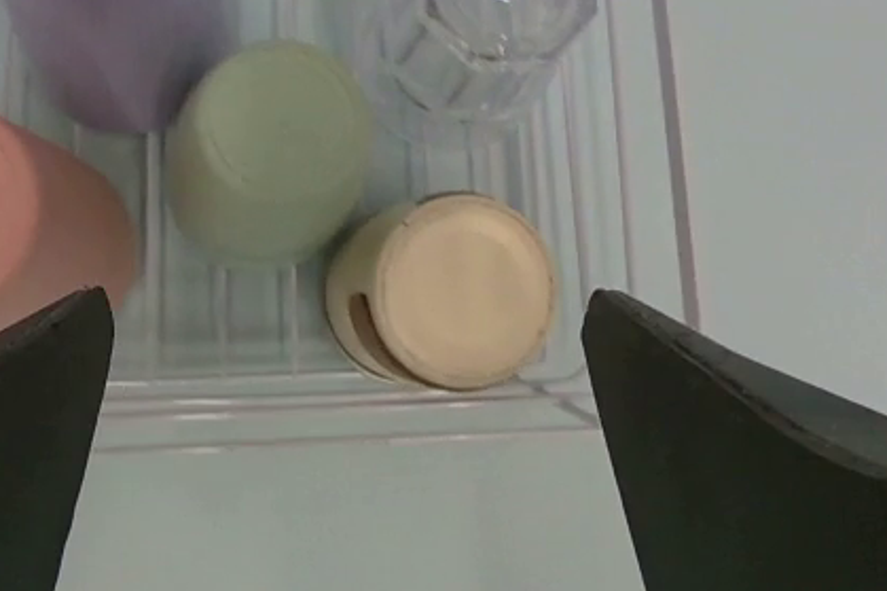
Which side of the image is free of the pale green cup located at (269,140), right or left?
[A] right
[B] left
A
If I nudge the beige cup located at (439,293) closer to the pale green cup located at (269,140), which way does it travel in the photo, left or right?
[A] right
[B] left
B
